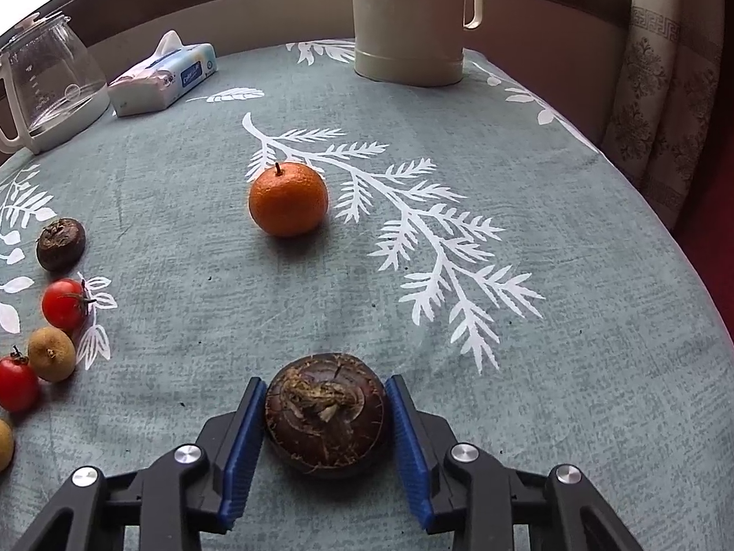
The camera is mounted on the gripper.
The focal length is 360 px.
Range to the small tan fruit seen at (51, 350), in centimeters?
I'd say 12.9cm.
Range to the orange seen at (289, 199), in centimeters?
I'd say 16.3cm.
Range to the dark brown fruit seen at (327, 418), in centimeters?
I'd say 10.0cm.
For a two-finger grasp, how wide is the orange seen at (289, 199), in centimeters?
roughly 3.9cm
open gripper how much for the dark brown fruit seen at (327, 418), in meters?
Close to 0.039m.
